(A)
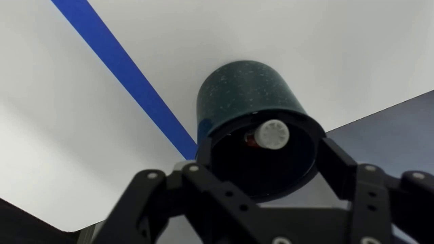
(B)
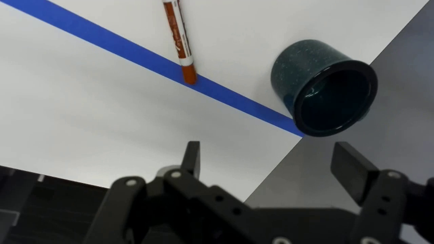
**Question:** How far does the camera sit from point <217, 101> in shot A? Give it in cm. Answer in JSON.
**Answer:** {"result_cm": 19.1}

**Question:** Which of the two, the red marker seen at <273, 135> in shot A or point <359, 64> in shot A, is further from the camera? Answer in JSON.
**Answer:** {"result": "point <359, 64> in shot A"}

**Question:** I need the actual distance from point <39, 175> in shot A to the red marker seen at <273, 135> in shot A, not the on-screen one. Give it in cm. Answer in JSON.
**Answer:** {"result_cm": 29.1}

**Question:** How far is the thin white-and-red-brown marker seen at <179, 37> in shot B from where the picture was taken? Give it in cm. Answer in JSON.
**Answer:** {"result_cm": 29.1}

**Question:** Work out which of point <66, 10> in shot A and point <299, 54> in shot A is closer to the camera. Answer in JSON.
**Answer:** {"result": "point <66, 10> in shot A"}

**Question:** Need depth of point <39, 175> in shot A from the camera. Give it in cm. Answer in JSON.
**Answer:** {"result_cm": 29.7}

